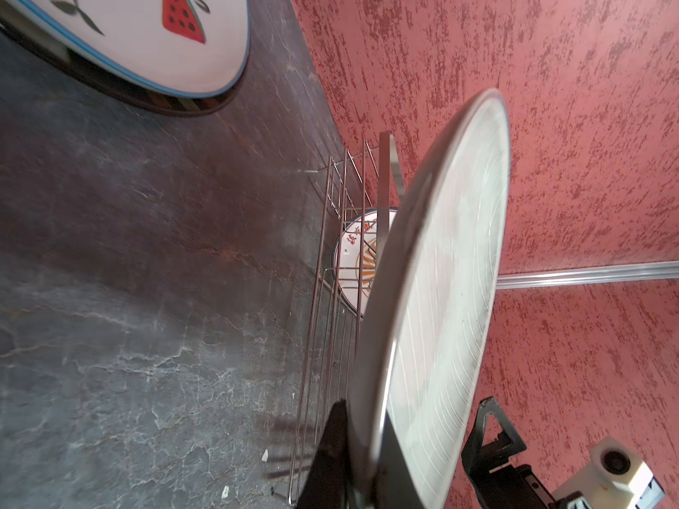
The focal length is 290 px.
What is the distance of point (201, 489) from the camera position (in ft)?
0.64

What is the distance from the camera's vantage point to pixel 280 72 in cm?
34.4

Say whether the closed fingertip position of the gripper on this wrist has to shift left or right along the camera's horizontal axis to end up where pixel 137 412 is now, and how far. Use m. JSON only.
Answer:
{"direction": "left", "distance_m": 0.114}

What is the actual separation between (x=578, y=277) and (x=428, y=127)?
70.3 centimetres

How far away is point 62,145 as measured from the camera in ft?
0.46

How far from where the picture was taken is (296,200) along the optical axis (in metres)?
0.35

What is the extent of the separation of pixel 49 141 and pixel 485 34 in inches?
19.62

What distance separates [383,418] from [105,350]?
0.496 ft

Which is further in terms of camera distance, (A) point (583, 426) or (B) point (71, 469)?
(A) point (583, 426)

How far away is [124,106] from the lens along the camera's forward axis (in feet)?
0.56

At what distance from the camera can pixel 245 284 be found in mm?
254

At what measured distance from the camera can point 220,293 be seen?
22.6 cm

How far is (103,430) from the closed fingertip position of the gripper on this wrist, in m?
0.13

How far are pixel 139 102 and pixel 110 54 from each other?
0.063ft

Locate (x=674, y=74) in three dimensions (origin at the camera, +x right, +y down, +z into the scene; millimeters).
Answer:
(502, -253, 393)

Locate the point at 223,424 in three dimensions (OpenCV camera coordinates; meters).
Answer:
(-0.084, 0.117, 0.217)

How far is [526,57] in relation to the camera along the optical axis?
0.41 metres

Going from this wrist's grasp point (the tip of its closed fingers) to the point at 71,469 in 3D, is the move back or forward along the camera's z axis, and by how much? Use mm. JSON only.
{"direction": "forward", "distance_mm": 41}

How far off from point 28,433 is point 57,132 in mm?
121

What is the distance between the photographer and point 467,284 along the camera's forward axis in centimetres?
19.8

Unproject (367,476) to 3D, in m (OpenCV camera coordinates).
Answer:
(0.007, 0.048, 0.067)

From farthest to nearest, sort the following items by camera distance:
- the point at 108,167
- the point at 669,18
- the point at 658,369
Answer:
the point at 658,369 → the point at 669,18 → the point at 108,167

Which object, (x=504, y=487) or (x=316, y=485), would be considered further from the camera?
(x=504, y=487)

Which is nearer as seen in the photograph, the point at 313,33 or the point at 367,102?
the point at 313,33

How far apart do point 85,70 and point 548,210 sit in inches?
31.37

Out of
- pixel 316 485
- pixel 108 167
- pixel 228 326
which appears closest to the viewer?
pixel 316 485

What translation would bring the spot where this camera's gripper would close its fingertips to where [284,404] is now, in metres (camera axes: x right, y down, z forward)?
(-0.059, 0.091, 0.199)
